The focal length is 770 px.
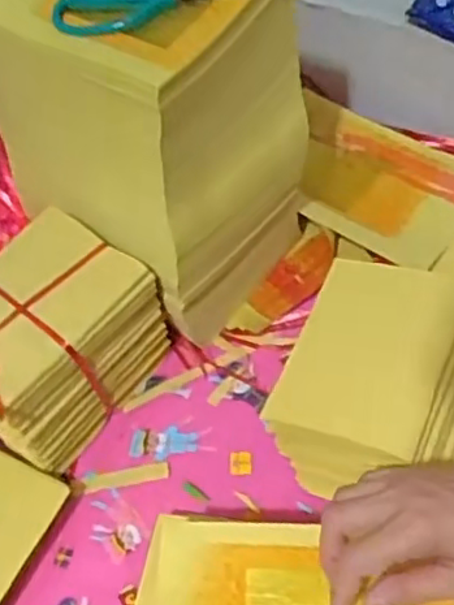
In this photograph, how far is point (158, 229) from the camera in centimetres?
60.7

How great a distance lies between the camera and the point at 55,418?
24.31 inches

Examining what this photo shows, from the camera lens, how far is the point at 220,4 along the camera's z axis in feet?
1.766

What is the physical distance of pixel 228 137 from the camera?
0.591 metres

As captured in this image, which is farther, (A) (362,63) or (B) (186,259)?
(A) (362,63)

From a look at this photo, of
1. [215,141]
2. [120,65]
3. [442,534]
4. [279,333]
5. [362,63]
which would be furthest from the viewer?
[362,63]

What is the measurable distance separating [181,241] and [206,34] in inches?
6.08

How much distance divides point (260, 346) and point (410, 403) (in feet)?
0.624

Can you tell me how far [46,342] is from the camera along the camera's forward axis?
59.9 cm

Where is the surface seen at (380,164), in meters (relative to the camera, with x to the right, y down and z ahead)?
(0.159, -0.143, 0.797)

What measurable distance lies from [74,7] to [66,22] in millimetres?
14

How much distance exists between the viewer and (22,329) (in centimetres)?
60.4

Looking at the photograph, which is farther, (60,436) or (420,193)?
(420,193)

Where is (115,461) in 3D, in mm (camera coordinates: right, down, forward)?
(-99, 140, 679)

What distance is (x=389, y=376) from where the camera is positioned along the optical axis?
0.586 m

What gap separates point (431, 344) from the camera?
0.606 metres

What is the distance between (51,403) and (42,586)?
152 mm

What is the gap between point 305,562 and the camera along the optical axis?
0.524 m

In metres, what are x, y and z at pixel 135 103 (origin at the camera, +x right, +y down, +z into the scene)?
(-0.061, -0.134, 0.521)

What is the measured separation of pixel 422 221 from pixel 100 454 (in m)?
0.380

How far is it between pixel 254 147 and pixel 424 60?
0.262 meters

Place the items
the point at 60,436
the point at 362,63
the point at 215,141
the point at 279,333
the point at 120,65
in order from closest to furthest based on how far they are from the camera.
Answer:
the point at 120,65
the point at 215,141
the point at 60,436
the point at 279,333
the point at 362,63
